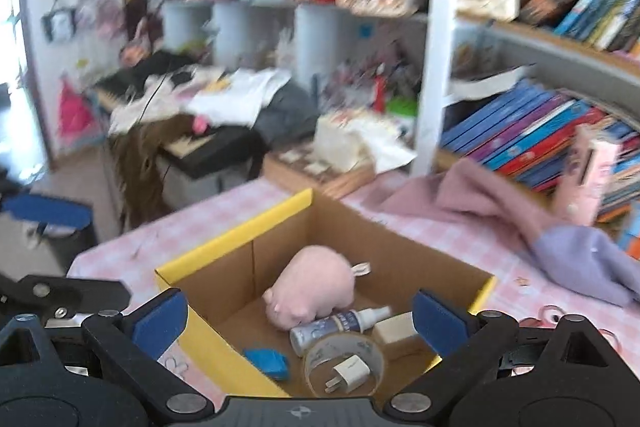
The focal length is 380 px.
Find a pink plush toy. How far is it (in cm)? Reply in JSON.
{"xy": [317, 279], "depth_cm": 39.6}
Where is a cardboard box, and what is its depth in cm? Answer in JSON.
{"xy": [224, 277], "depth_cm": 39.2}
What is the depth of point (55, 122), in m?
2.21
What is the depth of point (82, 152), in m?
2.41
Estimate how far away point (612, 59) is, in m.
0.39
